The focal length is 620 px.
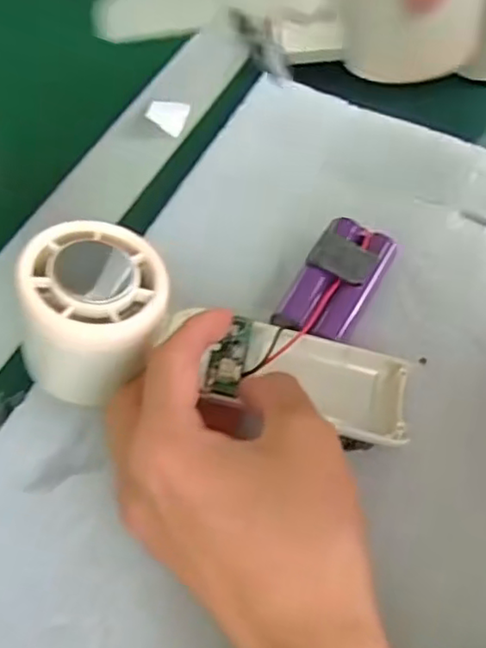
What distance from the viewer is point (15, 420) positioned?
0.858ft

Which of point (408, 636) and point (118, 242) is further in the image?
point (118, 242)

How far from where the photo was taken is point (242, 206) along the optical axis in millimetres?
340

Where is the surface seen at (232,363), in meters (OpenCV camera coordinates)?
(-0.005, 0.016, 0.250)

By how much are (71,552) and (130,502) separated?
58 millimetres

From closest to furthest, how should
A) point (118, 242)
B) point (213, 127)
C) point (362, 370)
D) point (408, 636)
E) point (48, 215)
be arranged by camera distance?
point (408, 636), point (118, 242), point (362, 370), point (48, 215), point (213, 127)

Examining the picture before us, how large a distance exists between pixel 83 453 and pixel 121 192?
0.539 feet

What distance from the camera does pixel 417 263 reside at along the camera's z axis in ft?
1.05

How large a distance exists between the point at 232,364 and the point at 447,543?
0.11m

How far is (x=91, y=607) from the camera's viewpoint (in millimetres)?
220

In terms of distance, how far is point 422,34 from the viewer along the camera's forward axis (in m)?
0.28

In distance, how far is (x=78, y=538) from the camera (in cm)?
23.5

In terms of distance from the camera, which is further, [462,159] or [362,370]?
[462,159]

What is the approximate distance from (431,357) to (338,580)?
0.486 feet

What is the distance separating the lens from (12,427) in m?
0.26

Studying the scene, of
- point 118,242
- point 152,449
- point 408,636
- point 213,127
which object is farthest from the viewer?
point 213,127

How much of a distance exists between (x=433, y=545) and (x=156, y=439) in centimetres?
12.5

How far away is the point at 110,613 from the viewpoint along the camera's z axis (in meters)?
0.22

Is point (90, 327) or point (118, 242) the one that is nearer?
point (90, 327)

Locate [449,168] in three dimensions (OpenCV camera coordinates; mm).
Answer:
(112, -82, 357)

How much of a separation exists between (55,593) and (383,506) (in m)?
0.13

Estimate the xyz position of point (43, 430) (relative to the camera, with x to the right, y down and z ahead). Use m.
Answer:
(-0.085, 0.046, 0.259)

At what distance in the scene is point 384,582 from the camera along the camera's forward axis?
0.23 meters
